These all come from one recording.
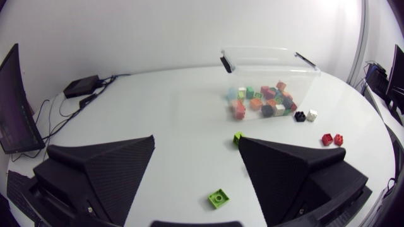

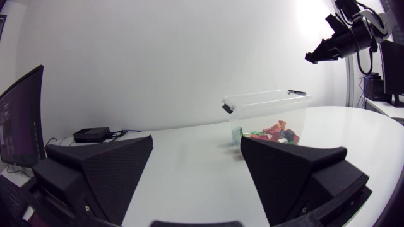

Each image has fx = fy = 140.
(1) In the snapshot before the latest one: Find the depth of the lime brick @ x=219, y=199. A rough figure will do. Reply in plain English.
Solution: Measured from the camera, the lime brick @ x=219, y=199 is 23 cm away.
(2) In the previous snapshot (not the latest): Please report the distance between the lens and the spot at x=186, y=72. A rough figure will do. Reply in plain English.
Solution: The spot at x=186, y=72 lies at roughly 69 cm from the camera.
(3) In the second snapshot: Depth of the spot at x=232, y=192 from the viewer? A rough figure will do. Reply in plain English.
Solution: The distance between the camera and the spot at x=232, y=192 comes out to 27 cm.
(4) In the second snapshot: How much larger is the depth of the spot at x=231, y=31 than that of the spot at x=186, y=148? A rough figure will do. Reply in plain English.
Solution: The range offset of the spot at x=231, y=31 beyond the spot at x=186, y=148 is 17 cm.
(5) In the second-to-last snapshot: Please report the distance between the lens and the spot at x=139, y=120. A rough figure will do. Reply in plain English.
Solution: The camera is separated from the spot at x=139, y=120 by 44 cm.
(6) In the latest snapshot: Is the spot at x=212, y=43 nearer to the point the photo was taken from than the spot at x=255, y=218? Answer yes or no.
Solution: no
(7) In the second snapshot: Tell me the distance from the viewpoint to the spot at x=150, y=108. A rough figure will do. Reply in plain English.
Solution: The camera depth at the spot at x=150, y=108 is 77 cm.
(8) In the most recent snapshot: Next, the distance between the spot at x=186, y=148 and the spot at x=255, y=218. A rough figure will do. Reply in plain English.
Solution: The spot at x=186, y=148 and the spot at x=255, y=218 sit about 38 cm from each other.
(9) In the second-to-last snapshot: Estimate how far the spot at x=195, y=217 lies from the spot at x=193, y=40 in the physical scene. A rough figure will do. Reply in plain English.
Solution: In the real scene, the spot at x=193, y=40 and the spot at x=195, y=217 are separated by 68 cm, point to point.
